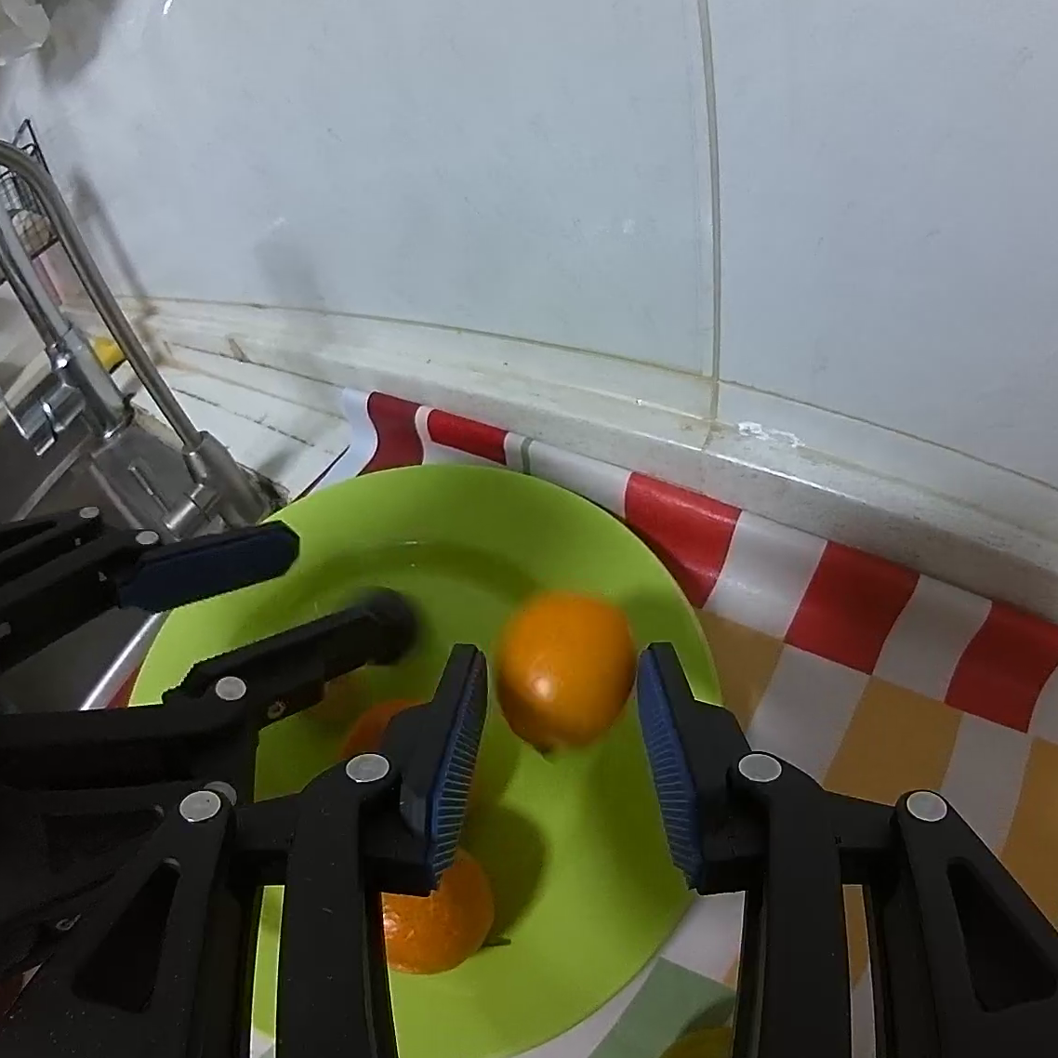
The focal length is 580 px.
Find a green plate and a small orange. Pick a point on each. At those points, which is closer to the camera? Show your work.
Green plate: pixel (565, 837), depth ≈ 14.1 cm
Small orange: pixel (565, 656), depth ≈ 10.6 cm
Compare the depths: 10.6 < 14.1
Closer: small orange
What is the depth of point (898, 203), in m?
0.106
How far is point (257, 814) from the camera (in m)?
0.063
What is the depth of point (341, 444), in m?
0.286
